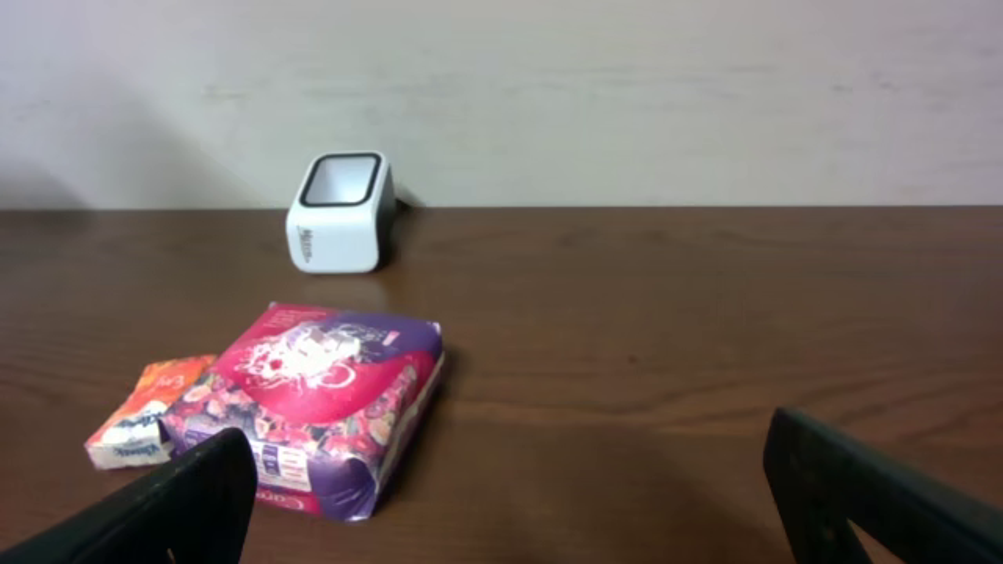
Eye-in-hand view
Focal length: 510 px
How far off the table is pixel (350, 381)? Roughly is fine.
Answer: around 2 inches
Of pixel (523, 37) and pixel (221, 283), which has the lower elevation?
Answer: pixel (221, 283)
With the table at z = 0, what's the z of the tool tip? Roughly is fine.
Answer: around 6 inches
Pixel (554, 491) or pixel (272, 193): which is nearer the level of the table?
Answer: pixel (554, 491)
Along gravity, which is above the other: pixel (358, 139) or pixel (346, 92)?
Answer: pixel (346, 92)
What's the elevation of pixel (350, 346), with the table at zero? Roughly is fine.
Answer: around 2 inches
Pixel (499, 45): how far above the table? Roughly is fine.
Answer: around 7 inches
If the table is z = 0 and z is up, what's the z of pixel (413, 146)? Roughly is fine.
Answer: around 3 inches
